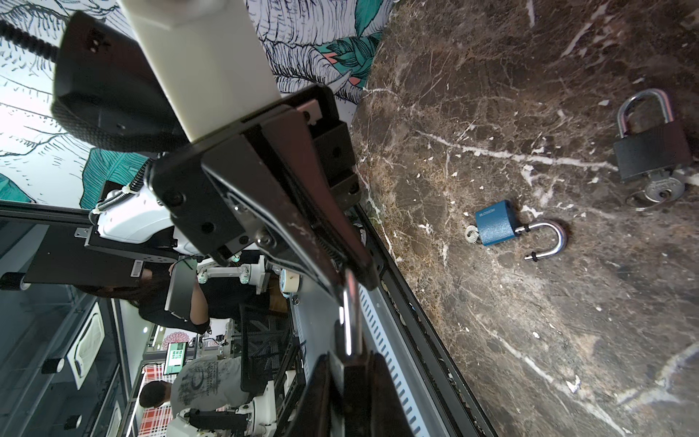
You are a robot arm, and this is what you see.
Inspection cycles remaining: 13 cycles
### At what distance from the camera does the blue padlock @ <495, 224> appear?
Its depth is about 25.4 cm.

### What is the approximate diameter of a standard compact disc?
Approximately 12 centimetres

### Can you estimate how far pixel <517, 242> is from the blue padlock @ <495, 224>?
~2.6 cm

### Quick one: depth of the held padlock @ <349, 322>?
7.5 cm.

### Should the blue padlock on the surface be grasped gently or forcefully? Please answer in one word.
Gently

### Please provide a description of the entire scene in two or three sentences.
A dark gripper extends over a brown marble-patterned surface on which padlocks are resting, and it grasps a metal shackle between its jaws. In the background, there are people and white robotic equipment in an indoor workspace. A white covering with black line drawings and green leaf shapes is visible beyond the surface.

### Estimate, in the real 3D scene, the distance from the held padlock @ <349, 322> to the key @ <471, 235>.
I'd say 25.4 cm.

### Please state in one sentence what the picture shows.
The picture shows a gripper at work above a brown, veined surface with padlocks on it, in a room with people and equipment.

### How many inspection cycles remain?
There are 13 inspection cycles remaining.

